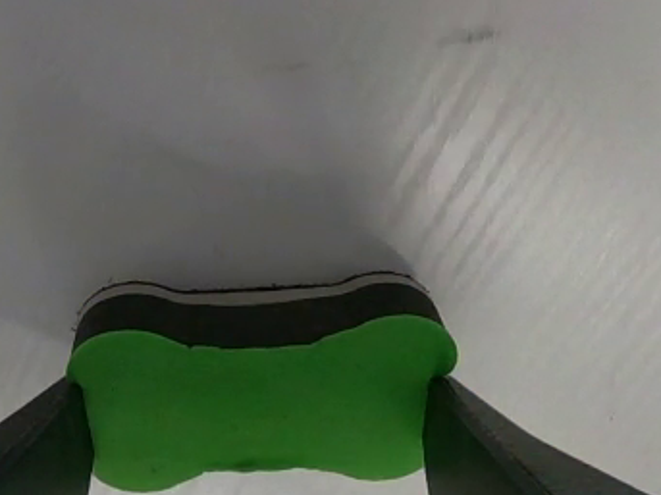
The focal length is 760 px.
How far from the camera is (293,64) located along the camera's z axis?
135 millimetres

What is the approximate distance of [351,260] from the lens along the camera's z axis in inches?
5.94

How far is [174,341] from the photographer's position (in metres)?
0.133

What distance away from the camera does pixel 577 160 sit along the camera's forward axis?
0.148m

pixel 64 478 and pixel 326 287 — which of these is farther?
pixel 326 287

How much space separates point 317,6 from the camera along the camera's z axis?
0.132 metres

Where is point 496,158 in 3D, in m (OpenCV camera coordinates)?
(0.031, -0.016, 0.146)

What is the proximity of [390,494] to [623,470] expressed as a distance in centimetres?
5.5

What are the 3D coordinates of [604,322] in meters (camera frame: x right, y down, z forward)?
(0.057, 0.016, 0.163)

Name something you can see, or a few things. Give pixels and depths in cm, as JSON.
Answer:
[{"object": "eraser", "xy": [261, 403], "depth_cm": 13.9}]

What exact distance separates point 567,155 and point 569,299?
31 millimetres

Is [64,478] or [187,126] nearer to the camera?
[64,478]

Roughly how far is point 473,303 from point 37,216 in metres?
0.088

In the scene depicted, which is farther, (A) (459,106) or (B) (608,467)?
(B) (608,467)

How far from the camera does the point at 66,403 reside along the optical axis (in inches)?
4.81

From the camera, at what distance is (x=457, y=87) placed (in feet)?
0.459

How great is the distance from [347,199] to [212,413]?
0.157ft

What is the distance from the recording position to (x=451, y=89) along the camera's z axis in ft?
0.459
